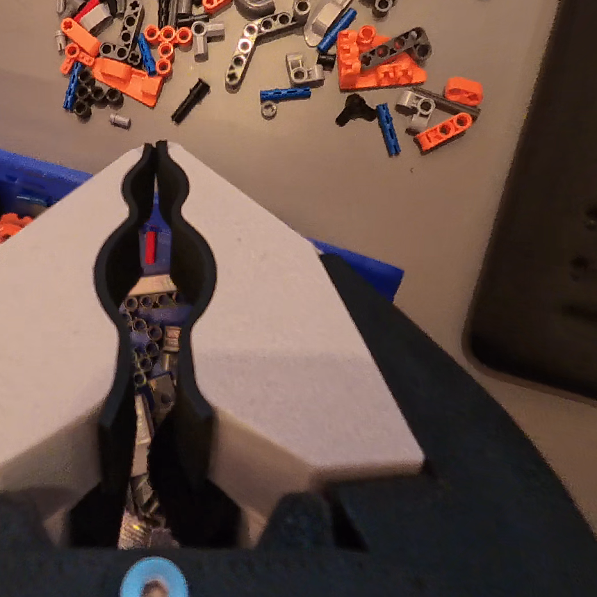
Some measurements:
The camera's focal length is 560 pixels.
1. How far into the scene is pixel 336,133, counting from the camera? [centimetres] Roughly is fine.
27 centimetres
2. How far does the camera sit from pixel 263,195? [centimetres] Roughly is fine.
27 centimetres
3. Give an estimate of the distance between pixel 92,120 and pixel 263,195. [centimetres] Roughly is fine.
9 centimetres
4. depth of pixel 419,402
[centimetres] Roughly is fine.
8 centimetres
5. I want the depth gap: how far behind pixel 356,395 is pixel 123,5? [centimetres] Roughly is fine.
17 centimetres
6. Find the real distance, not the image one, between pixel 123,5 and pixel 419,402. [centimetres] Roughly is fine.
25 centimetres
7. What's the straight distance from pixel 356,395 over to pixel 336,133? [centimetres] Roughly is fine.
21 centimetres
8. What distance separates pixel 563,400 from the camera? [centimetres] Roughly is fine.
29 centimetres
